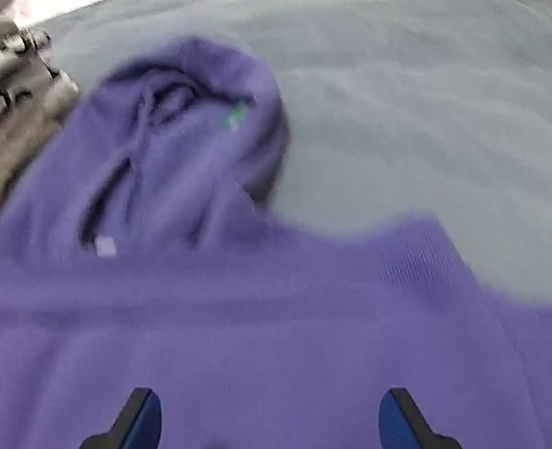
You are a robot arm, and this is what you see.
Measured from the camera, the farther of pixel (290, 23) and pixel (16, 425) is pixel (290, 23).
A straight line from pixel (455, 429) to pixel (16, 425) would be 19.9 centimeters long.
The distance from the camera to pixel (382, 193) is 27.2 centimeters.
